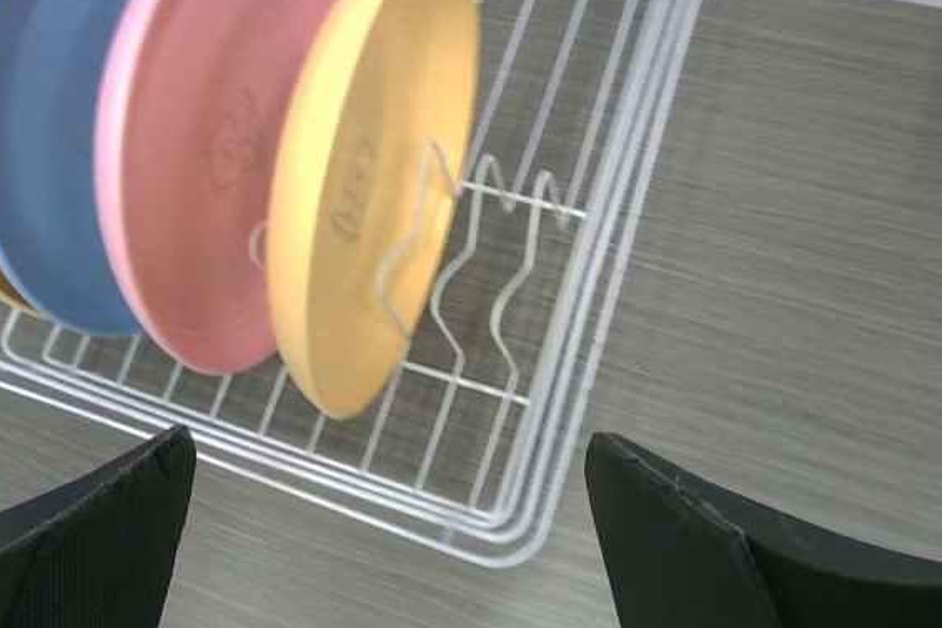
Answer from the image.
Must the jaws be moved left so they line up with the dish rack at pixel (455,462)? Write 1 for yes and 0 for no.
0
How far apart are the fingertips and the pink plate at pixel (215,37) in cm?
19.9
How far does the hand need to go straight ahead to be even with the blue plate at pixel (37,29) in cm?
16.8
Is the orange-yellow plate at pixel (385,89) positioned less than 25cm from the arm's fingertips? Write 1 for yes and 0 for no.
1
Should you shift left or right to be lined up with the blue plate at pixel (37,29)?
left
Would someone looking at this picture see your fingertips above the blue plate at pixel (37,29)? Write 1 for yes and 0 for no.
0
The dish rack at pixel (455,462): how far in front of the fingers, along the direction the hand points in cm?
10.8
